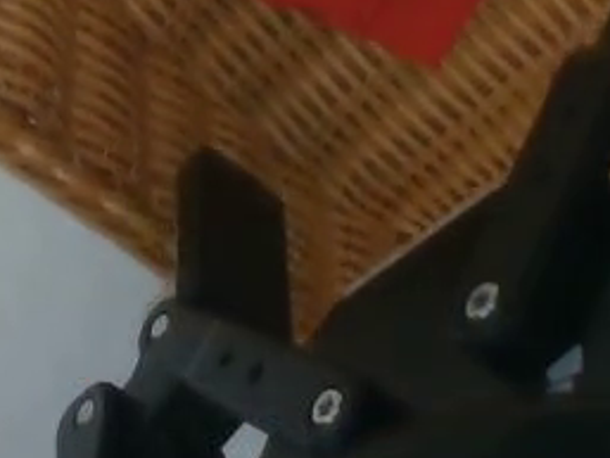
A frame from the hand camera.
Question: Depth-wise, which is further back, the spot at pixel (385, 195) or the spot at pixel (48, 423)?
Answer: the spot at pixel (48, 423)

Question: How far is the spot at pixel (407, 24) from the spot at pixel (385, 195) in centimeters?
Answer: 11 cm

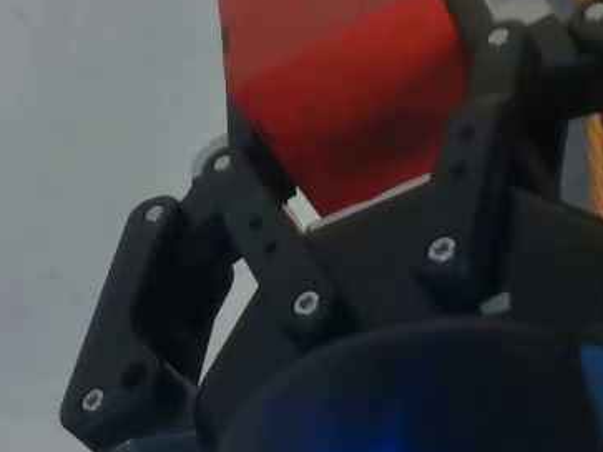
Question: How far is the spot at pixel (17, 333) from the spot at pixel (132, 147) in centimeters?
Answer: 12 cm

